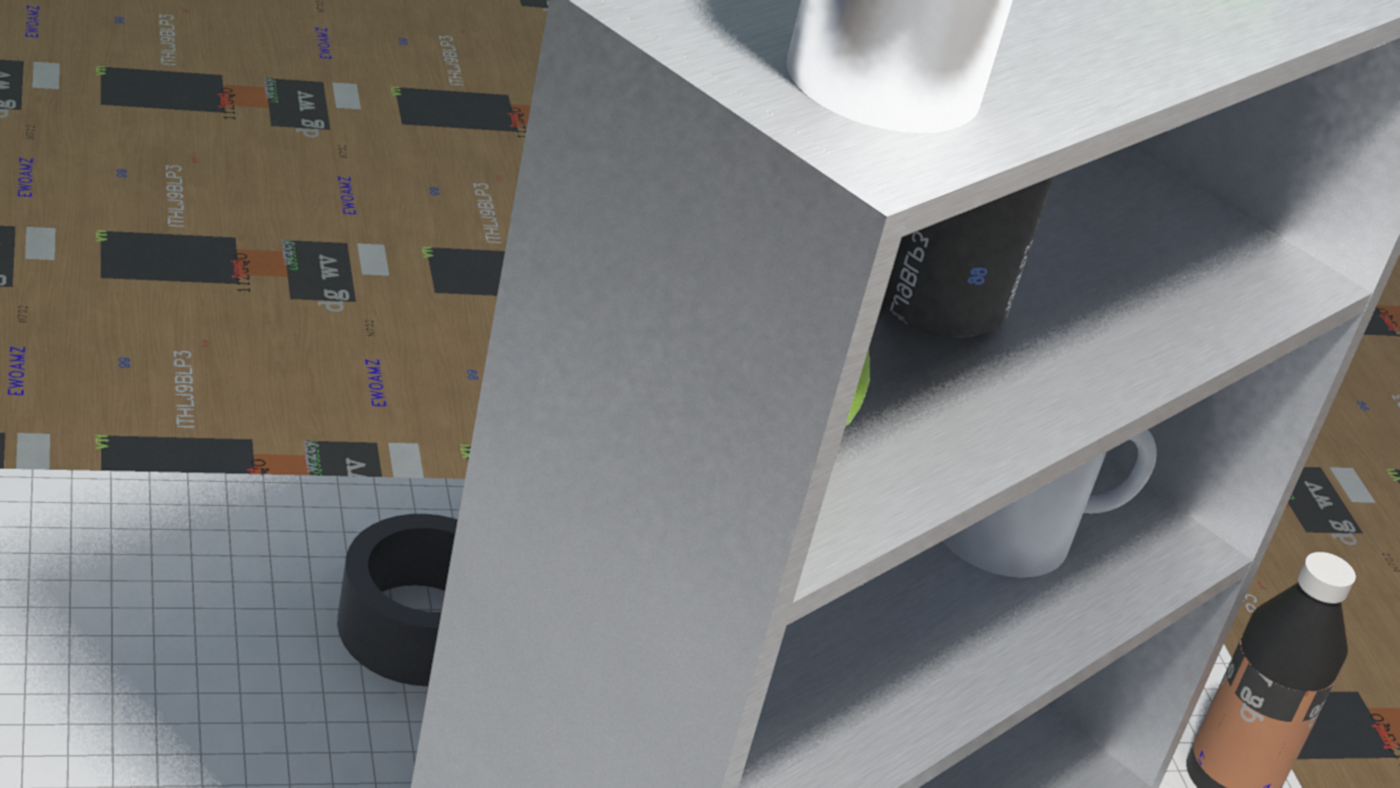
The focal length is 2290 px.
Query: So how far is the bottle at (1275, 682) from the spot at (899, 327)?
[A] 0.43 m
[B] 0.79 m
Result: A
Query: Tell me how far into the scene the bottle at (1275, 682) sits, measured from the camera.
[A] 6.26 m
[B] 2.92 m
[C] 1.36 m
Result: C
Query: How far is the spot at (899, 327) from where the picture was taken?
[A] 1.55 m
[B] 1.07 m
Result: B
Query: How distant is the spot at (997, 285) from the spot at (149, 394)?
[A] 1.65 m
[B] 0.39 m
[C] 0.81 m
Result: A
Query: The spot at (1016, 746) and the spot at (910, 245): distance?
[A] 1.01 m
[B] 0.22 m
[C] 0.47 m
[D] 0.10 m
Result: C
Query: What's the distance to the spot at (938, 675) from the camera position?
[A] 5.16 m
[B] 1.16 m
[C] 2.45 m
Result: B
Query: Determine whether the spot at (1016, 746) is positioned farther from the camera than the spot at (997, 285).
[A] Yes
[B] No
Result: A
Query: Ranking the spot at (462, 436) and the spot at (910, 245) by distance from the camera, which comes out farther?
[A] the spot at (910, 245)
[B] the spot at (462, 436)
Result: B
